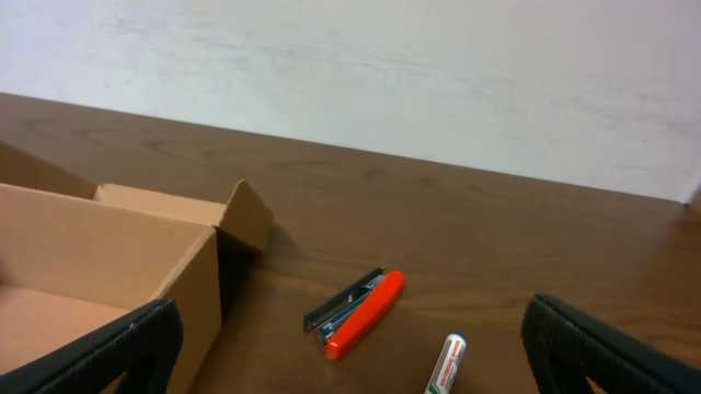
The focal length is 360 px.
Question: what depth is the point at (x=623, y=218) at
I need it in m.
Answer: 0.538 m

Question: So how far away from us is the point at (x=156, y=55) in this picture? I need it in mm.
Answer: 552 mm

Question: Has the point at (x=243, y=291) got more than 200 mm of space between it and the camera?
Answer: yes

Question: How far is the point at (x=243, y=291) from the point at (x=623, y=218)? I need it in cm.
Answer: 56.4 cm

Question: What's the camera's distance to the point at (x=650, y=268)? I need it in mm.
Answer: 433 mm

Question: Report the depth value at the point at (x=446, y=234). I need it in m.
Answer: 0.437 m

